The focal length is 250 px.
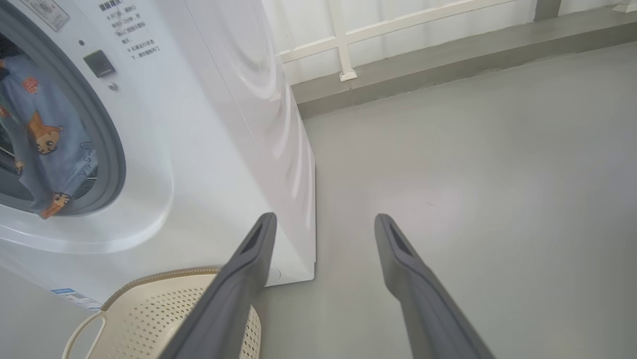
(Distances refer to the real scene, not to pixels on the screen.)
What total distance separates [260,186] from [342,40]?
3.183 feet

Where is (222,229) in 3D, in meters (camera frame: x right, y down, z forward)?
(-0.150, 0.077, 0.379)

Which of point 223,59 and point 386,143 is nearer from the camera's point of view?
point 223,59

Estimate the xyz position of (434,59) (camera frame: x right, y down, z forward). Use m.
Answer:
(0.477, -0.496, 1.058)

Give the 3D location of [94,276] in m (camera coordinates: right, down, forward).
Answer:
(-0.449, 0.193, 0.467)

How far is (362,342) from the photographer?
1.333 feet

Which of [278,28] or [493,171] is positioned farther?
[278,28]

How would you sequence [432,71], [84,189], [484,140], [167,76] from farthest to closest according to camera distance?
[432,71]
[484,140]
[84,189]
[167,76]

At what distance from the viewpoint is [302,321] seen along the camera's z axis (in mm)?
460

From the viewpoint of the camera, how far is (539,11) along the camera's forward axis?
1078 mm

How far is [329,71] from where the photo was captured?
1.21 meters

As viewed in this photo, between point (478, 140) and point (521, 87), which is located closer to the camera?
point (478, 140)

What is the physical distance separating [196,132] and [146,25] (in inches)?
3.97

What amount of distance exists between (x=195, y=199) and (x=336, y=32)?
990 millimetres

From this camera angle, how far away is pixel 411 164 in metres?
0.71

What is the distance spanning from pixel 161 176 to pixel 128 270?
10.32 inches

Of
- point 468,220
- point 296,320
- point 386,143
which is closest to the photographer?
point 296,320

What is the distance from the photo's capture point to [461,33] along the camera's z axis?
1161 millimetres

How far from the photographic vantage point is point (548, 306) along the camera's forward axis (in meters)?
0.37

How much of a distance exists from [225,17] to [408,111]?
2.466 feet

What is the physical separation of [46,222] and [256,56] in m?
0.45

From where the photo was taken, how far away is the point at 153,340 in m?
0.48

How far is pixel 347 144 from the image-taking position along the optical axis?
879 millimetres
